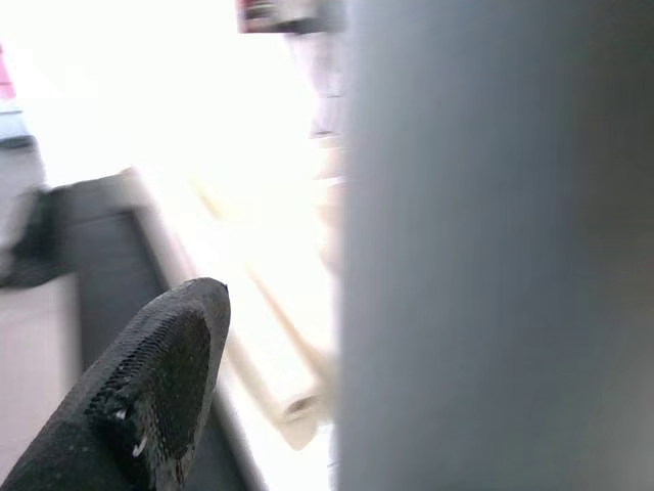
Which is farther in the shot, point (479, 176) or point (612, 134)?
point (479, 176)

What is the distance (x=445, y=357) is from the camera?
82mm

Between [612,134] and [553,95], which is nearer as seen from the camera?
[612,134]

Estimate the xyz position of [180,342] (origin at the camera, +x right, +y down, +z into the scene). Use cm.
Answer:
(-2.5, 1.7, 7.1)

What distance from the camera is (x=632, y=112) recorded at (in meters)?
0.063

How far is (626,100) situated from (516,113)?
34mm

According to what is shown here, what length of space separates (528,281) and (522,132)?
3.5cm

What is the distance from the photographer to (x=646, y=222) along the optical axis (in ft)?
0.213

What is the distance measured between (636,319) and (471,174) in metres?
0.048

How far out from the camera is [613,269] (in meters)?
0.068

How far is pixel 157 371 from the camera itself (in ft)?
0.212

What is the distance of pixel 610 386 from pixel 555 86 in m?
0.064

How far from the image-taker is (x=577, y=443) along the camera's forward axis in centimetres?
7.8

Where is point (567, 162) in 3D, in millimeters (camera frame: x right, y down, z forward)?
(40, -13, 68)

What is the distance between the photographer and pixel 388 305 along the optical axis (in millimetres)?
90

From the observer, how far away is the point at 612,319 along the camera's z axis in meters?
0.070

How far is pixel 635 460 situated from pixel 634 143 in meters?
0.055

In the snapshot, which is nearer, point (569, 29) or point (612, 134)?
point (612, 134)

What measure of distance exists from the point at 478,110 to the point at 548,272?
0.049m

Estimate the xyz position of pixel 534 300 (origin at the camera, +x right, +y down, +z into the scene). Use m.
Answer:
(0.037, 0.010, 0.073)

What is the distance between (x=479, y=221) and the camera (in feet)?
0.249
